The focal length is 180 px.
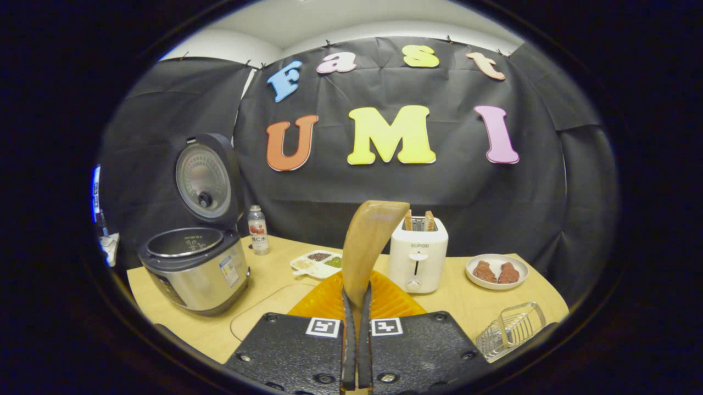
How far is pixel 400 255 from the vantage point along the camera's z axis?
34.1cm

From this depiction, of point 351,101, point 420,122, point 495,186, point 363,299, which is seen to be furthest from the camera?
point 351,101

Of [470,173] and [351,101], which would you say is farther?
[351,101]

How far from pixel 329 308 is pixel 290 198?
76.5 centimetres

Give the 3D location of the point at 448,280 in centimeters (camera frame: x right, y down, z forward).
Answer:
(26.0, 24.6, 38.3)

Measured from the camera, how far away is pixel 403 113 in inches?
25.67

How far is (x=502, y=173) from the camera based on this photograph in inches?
20.38

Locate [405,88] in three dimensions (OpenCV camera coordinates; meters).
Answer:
(0.247, -0.599, 0.642)

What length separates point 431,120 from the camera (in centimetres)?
61.8

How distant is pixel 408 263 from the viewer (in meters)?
0.333

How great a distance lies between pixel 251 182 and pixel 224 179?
24.89 inches

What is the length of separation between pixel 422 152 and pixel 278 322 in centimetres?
71.4

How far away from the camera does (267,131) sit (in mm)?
818

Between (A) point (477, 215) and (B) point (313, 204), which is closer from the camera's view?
(A) point (477, 215)

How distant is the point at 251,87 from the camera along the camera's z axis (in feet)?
2.753

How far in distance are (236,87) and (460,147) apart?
4.321 feet

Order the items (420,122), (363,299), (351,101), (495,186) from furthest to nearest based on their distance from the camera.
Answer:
(351,101), (420,122), (495,186), (363,299)

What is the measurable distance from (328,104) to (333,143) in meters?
0.248

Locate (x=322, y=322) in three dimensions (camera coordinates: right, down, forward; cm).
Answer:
(-1.4, 6.2, 6.0)

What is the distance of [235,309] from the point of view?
23.9cm

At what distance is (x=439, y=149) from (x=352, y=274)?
2.230 feet

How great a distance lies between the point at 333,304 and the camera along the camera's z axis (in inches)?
3.33
